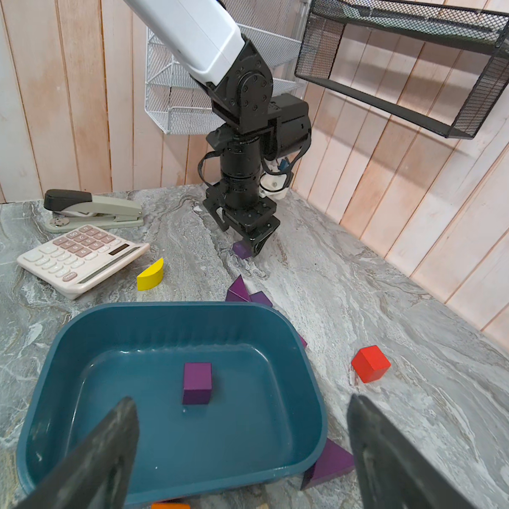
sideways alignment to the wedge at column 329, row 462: Right: 3.1 inches
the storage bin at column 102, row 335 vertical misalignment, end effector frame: Down: 5.0 inches
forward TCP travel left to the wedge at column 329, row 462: 3.7 inches
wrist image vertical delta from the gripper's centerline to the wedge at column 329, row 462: Down: 7.8 inches
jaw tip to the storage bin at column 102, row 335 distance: 10.6 inches
